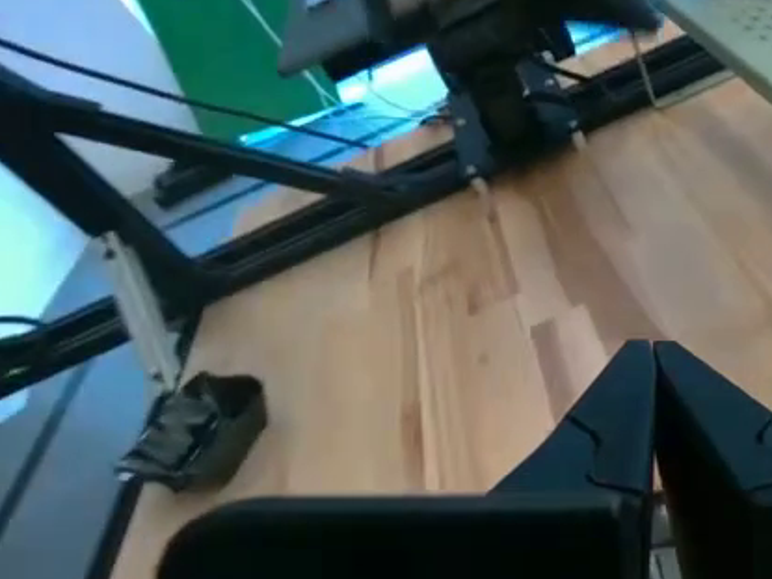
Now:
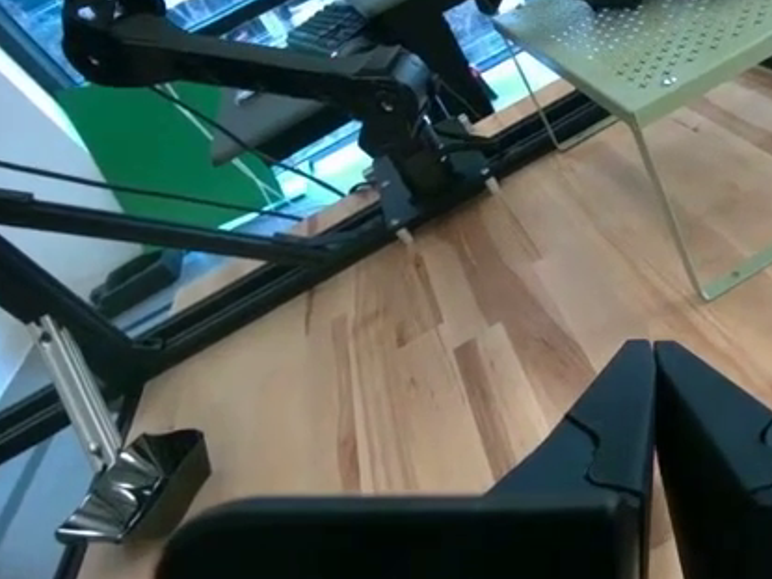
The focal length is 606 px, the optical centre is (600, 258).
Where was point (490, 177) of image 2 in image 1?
[577, 131]
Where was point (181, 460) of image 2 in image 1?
[239, 409]
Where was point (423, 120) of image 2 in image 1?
[510, 61]
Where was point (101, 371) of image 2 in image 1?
[163, 288]
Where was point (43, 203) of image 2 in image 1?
[109, 115]
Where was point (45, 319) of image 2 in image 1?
[110, 235]
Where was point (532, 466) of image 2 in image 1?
on the gripper
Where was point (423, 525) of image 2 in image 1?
on the gripper
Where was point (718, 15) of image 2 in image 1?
out of view
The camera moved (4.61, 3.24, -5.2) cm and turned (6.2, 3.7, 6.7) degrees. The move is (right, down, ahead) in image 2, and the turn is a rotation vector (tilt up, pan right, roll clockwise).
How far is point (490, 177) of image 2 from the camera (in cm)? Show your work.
In image 1: (577, 131)
Lens distortion: small
Without the rotation = (577, 131) rotated by (-6.2, -3.7, -6.7) degrees = (528, 203)
Shift in x = 528 - 490 = 38 px
Pixels from centre = 528 - 600 = -72 px
Depth = (focal length × move right - pixels from centre × move ahead) / shift = (606 × 4.61 - (-72) × (-5.2)) / 38 = (2793.66 - 374.4) / 38 = 2419.26 / 38 = 63.7 cm
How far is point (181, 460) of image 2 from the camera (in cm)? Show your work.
In image 1: (239, 409)
Lens distortion: small
Without the rotation = (239, 409) rotated by (-6.2, -3.7, -6.7) degrees = (194, 536)
Shift in y = 536 - 460 = 76 px
Pixels from centre = 536 - 258 = 278 px
Depth = (focal length × move down - pixels from centre × move ahead) / shift = (606 × 3.24 - 278 × (-5.2)) / 76 = (1963.44 - (-1445.6)) / 76 = 3409.04 / 76 = 44.9 cm
